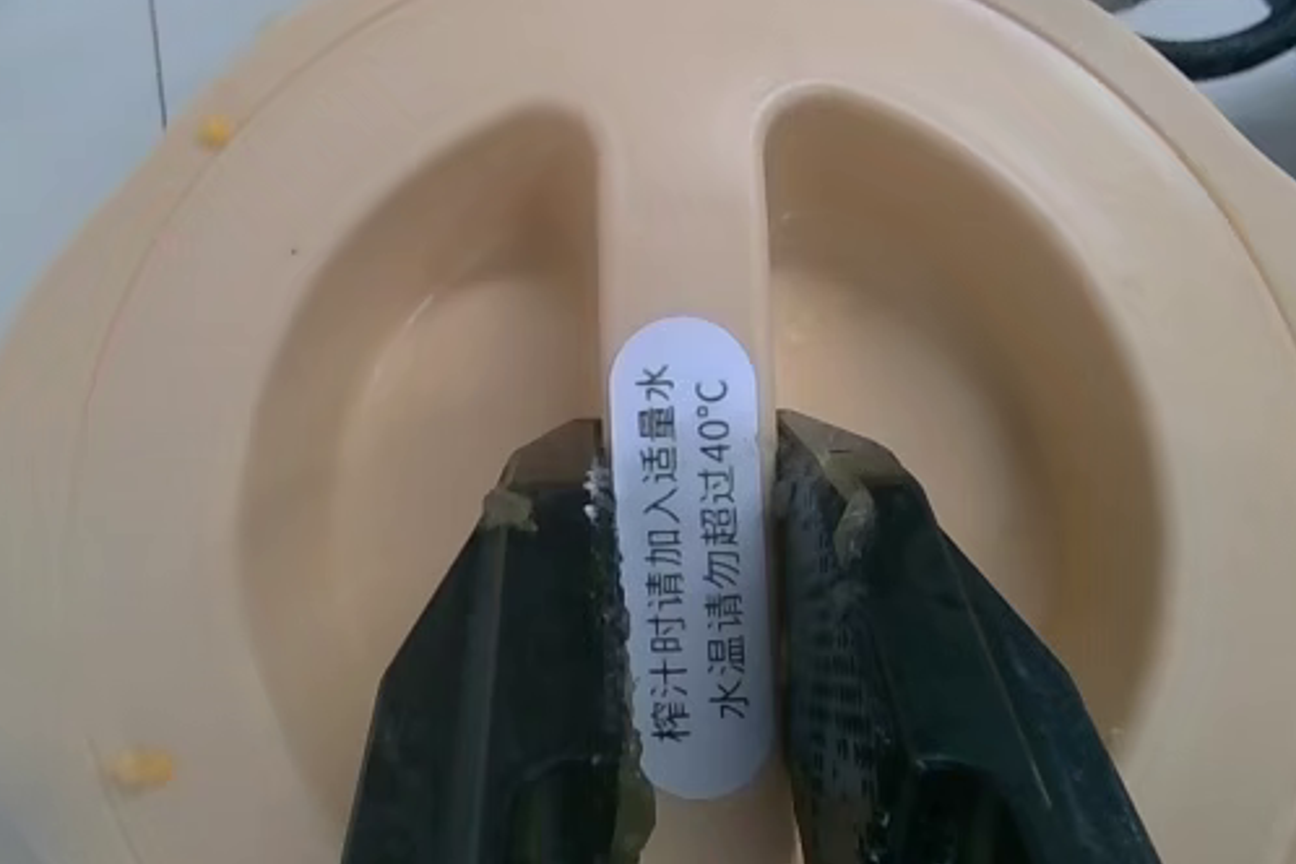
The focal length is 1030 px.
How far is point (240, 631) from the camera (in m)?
0.099
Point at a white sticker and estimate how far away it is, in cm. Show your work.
Pixel: (683, 383)
Edges: (678, 318), (705, 796)
Apparent span = √((705 − 678)² + (796 − 318)²) = 479 px
Physical span ≈ 4.2 cm
Distance from the camera = focal length × physical span ÷ apparent span = 1030 × 4.2 ÷ 479 = 9.0 cm
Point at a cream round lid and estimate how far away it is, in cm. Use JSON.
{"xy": [800, 118], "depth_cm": 10.9}
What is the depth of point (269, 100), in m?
0.112
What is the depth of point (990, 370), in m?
0.116
